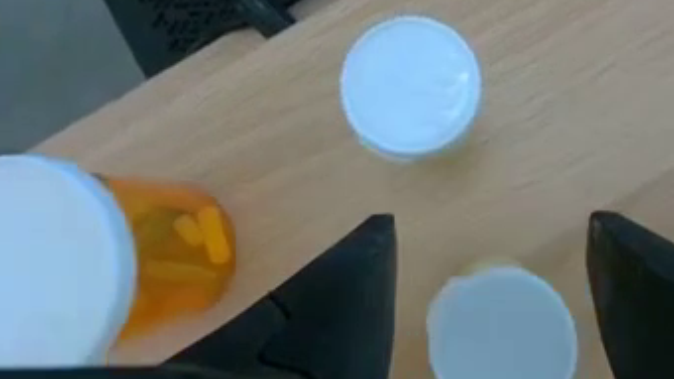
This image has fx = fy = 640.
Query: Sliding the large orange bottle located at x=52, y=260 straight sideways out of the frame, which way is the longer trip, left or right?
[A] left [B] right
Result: B
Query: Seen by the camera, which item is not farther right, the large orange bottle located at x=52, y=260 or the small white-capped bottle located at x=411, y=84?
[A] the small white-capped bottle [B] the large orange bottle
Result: B
